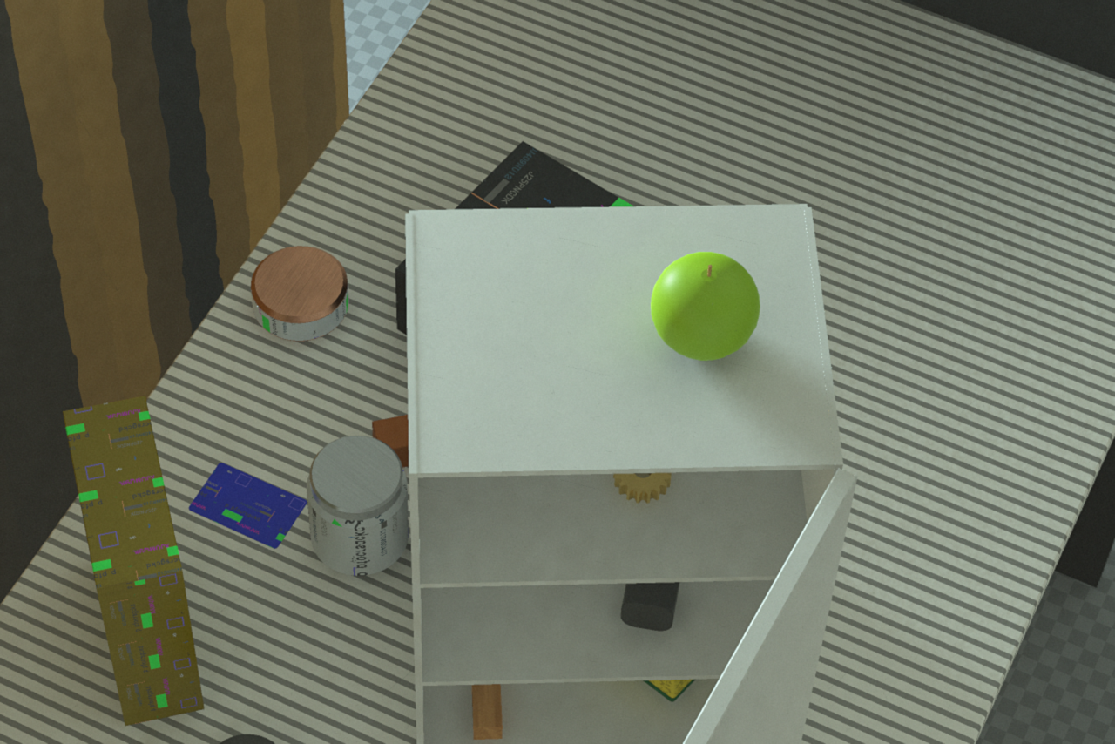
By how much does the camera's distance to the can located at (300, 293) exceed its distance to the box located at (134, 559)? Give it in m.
about 0.37 metres
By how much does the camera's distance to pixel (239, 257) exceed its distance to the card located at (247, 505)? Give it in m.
about 0.80 metres
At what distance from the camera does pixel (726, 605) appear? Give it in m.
about 2.10 metres
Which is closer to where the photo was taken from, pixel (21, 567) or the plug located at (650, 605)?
the plug located at (650, 605)
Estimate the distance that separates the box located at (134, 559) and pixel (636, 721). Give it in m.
about 0.43 metres
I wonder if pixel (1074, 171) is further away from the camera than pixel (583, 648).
yes
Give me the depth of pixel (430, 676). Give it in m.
about 2.06 metres
